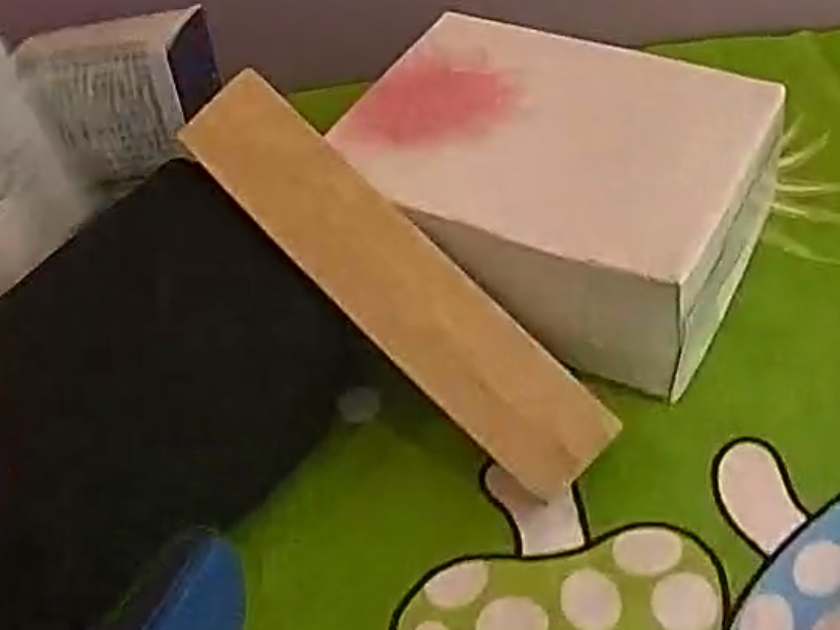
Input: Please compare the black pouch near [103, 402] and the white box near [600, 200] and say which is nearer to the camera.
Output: black pouch
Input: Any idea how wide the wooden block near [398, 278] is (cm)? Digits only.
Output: 2.2
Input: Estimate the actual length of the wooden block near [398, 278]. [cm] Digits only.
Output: 9.6
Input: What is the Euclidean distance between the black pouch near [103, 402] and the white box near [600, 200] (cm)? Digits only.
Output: 9.8
